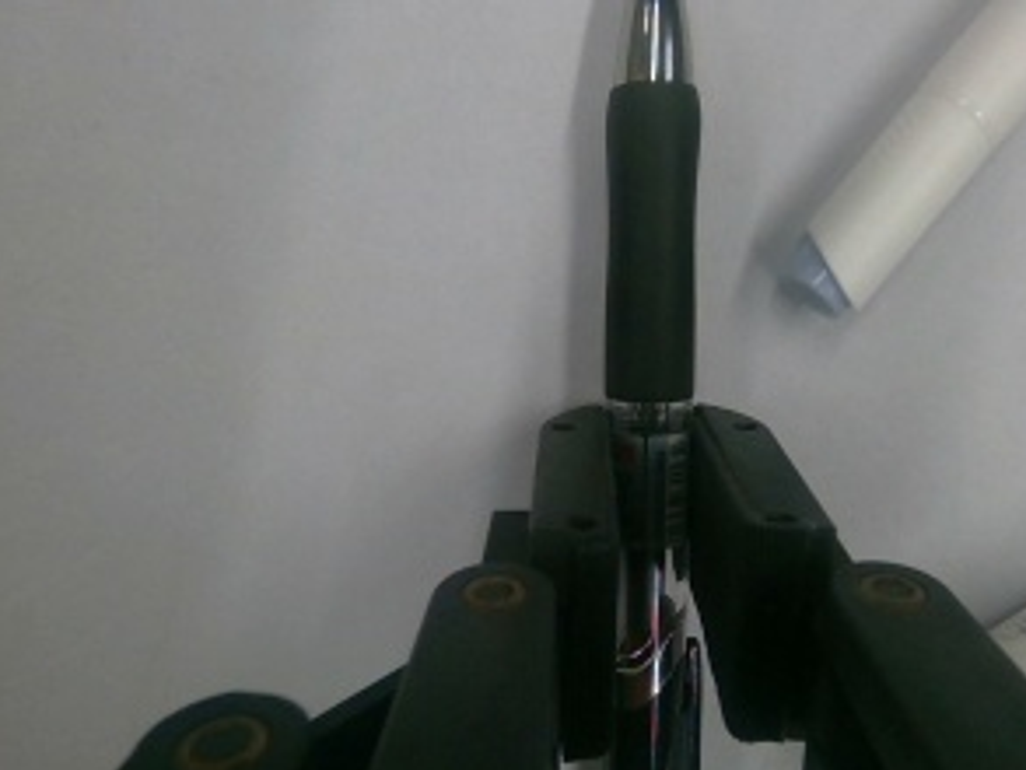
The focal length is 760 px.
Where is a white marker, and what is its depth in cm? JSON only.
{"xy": [1006, 57], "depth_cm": 9.4}
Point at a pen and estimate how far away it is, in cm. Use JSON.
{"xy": [653, 99], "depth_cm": 7.8}
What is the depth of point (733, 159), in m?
0.103
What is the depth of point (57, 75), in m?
0.091
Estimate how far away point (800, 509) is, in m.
0.071
